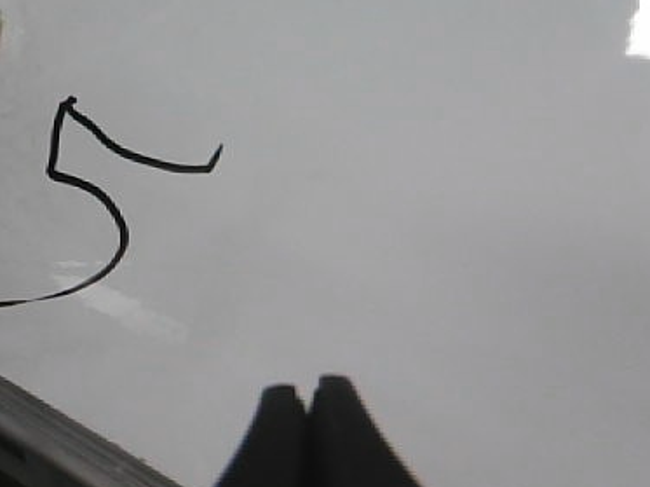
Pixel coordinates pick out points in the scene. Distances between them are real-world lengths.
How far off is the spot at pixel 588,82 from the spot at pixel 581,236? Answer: 0.057 m.
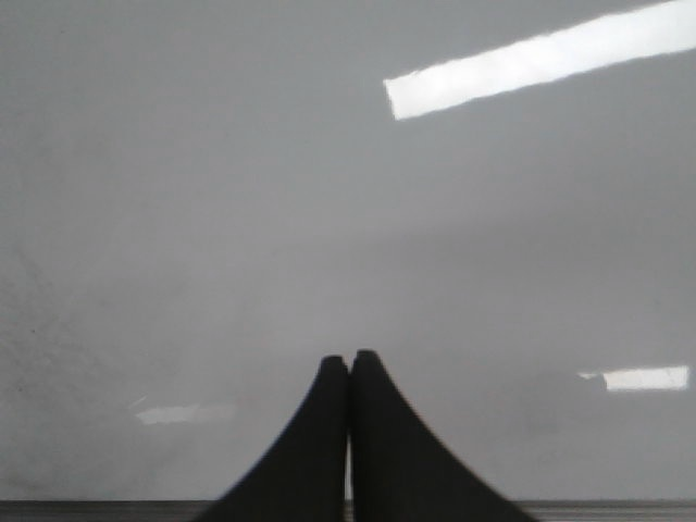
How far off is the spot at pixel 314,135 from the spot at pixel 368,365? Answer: 0.221 m.
